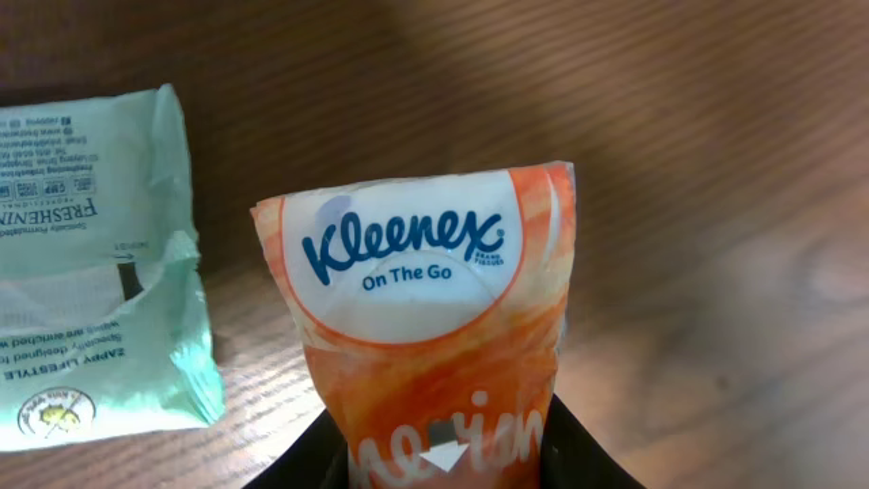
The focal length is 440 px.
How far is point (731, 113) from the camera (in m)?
0.162
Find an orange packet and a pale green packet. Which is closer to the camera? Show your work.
Orange packet: pixel (421, 264), depth ≈ 6.4 cm
Pale green packet: pixel (110, 374), depth ≈ 9.4 cm
Compare the depths: 6.4 < 9.4
Closer to the camera: orange packet
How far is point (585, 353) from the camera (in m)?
0.159
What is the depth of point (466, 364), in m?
0.065
